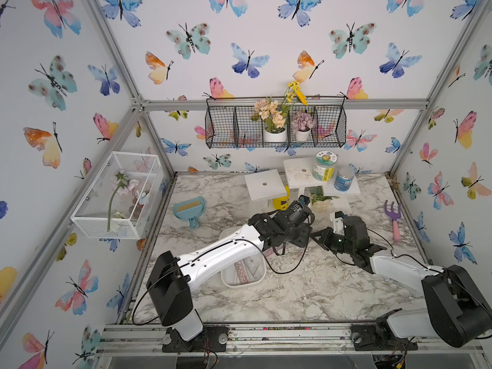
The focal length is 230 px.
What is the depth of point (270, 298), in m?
0.84
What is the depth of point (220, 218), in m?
1.06
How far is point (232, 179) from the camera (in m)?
1.22
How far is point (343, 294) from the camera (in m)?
0.85
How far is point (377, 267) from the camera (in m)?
0.62
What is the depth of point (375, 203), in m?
1.11
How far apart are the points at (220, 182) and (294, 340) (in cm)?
77.5
